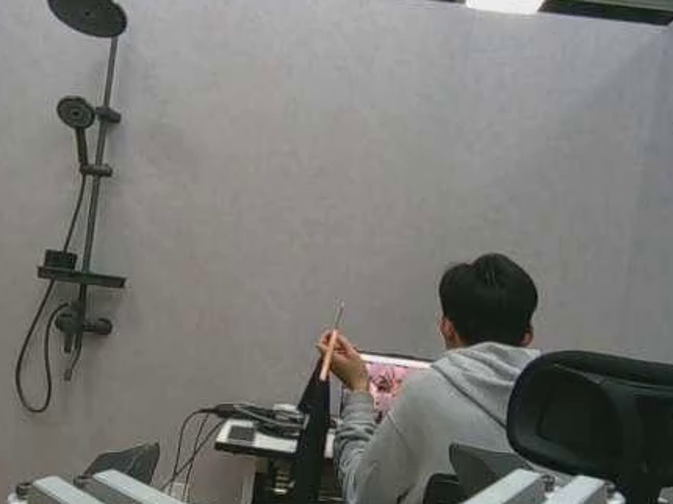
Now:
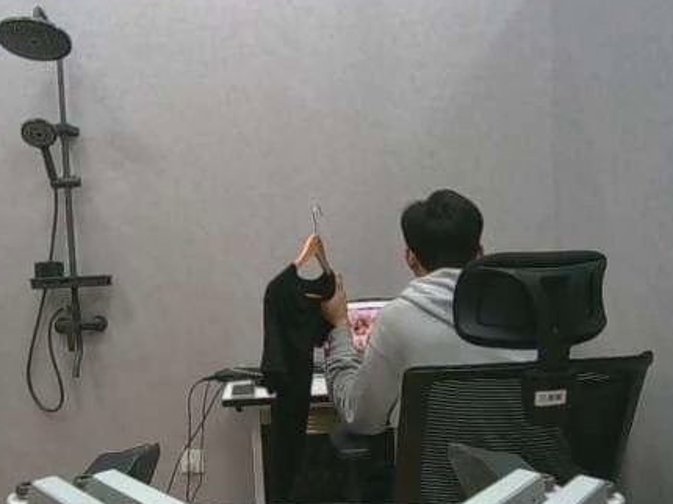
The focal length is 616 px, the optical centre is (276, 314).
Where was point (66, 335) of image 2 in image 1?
[65, 334]
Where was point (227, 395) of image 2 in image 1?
[223, 436]
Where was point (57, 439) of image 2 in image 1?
[35, 442]
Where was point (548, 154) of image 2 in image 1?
[628, 231]
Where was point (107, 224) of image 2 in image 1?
[131, 222]
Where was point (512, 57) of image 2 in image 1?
[606, 117]
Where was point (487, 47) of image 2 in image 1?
[579, 103]
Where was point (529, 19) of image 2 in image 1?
[632, 80]
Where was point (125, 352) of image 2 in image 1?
[125, 363]
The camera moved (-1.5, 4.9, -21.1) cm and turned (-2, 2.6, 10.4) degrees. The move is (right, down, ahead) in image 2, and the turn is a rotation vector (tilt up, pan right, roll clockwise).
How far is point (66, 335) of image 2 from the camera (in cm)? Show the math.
Match in image 1: (65, 334)
Lens distortion: small
Corrected for the turn = (65, 334) rotated by (2, -2.6, -10.4) degrees = (39, 354)
Disparity in x = 39 - 66 = -27 px
Pixels from centre = 39 - 276 = -237 px
Depth = (focal length * move right - pixels from centre * move ahead) / disparity = (616 * (-1.5) - (-237) * (-21.1)) / (-27) = (-924 - 5000.7) / (-27) = -5924.7 / (-27) = 219.4 cm
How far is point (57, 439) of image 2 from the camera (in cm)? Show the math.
Match in image 1: (35, 442)
Lens distortion: small
Corrected for the turn = (35, 442) rotated by (2, -2.6, -10.4) degrees = (30, 466)
Disparity in x = 30 - 57 = -27 px
Pixels from centre = 30 - 276 = -246 px
Depth = (focal length * move right - pixels from centre * move ahead) / disparity = (616 * (-1.5) - (-246) * (-21.1)) / (-27) = (-924 - 5190.6) / (-27) = -6114.6 / (-27) = 226.5 cm
